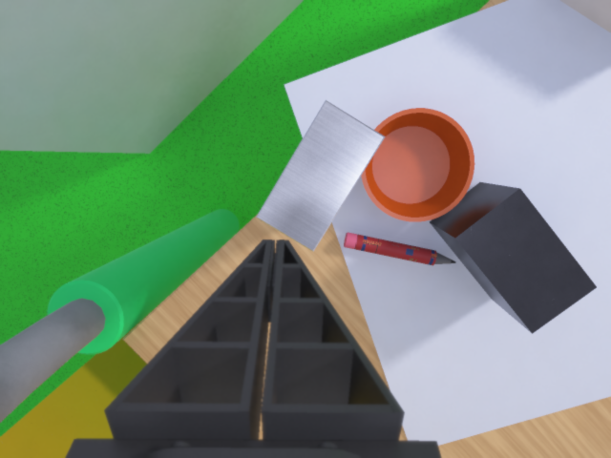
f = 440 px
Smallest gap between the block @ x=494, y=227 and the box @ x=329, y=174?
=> 4 inches
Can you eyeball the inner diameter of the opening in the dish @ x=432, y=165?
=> 4 inches
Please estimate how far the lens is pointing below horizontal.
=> 80°
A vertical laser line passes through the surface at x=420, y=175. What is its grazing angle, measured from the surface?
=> 90°
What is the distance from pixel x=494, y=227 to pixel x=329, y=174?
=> 8 inches
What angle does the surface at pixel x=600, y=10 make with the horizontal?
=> 90°
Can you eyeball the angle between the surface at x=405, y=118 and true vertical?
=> 19°
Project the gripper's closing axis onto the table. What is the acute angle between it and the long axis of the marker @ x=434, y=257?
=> 11°
